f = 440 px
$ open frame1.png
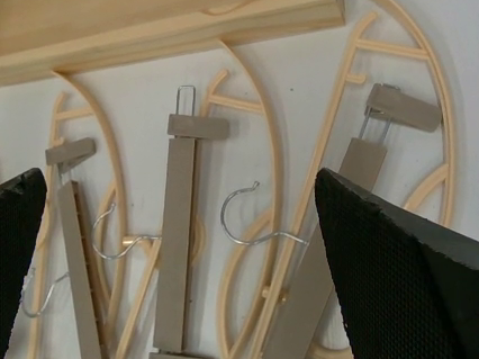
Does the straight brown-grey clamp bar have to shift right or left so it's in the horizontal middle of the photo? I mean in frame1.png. left
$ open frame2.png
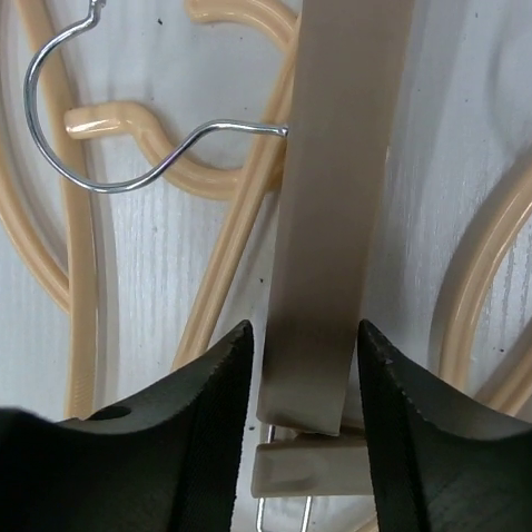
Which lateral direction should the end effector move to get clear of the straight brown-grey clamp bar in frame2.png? left
